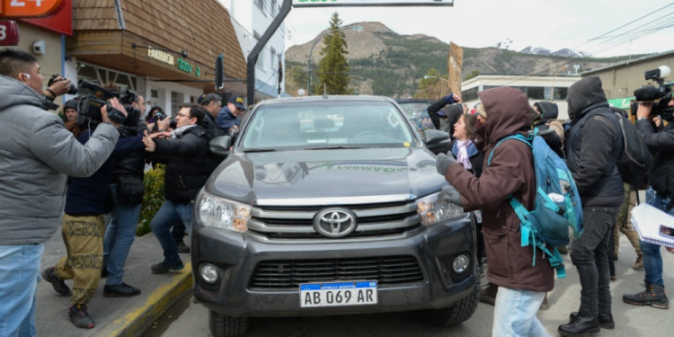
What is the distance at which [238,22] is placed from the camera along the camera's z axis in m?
23.3

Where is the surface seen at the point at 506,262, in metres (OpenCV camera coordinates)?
(0.87, 0.48, 2.47)

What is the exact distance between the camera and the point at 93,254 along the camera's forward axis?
3537 millimetres

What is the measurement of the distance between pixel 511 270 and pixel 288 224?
128 centimetres

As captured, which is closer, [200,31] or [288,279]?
[288,279]

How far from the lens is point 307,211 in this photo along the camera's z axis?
2.90 metres

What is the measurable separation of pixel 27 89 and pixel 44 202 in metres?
0.62

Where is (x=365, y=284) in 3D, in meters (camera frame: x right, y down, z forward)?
(0.17, 0.69, 2.85)

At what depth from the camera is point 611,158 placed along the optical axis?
364cm

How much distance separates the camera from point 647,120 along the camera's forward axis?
14.4 feet

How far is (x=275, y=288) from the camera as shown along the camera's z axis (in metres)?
2.85

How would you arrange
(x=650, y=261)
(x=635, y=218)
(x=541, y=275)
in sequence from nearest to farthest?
(x=541, y=275), (x=635, y=218), (x=650, y=261)

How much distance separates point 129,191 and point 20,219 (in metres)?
1.37

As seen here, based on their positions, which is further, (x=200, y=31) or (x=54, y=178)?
(x=200, y=31)

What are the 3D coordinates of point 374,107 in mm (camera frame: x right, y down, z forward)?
(359, -588, 4641)

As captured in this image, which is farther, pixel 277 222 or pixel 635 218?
pixel 635 218

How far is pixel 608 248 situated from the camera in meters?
4.03

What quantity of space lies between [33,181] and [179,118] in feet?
7.20

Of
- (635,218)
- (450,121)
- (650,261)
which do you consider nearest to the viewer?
(635,218)

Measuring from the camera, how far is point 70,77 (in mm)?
11430

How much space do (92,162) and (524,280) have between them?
2435 mm

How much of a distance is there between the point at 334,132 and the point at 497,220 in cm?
203

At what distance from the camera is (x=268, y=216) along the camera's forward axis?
290 centimetres
